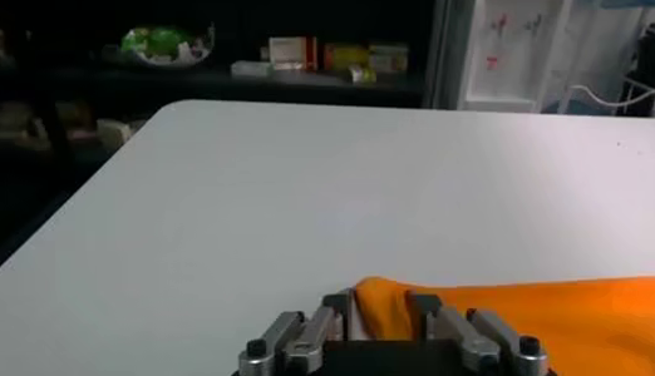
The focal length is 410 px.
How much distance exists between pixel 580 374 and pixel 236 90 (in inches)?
60.10

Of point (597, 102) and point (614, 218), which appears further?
point (597, 102)

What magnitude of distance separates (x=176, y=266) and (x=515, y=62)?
4.430ft

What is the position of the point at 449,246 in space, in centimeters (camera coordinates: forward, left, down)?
(26.5, -8.1, 3.8)

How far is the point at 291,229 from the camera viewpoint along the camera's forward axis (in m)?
0.28

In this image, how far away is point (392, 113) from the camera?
1.446ft

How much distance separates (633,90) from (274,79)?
138.3 centimetres

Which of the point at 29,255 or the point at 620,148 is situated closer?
the point at 29,255

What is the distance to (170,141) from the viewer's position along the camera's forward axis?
392 mm

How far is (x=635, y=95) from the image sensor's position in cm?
152.4

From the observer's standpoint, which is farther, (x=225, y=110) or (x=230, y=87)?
(x=230, y=87)

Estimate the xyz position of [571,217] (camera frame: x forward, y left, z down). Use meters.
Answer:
(0.288, -0.179, 0.021)

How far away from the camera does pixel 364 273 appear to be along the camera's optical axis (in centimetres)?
24.7

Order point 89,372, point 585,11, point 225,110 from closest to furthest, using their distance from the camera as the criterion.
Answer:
point 89,372, point 225,110, point 585,11

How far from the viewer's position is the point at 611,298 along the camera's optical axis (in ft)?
0.73

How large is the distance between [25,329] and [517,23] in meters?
1.38

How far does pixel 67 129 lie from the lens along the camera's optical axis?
1.83m

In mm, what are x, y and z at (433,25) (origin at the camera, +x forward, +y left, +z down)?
(1527, -396, -603)

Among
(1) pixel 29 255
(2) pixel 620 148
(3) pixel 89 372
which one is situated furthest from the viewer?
(2) pixel 620 148

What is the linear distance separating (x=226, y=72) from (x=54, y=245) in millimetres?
1390

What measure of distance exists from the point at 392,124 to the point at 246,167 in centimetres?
15.5

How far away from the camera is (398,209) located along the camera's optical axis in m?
0.30

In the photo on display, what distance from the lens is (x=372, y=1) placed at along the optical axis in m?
1.54
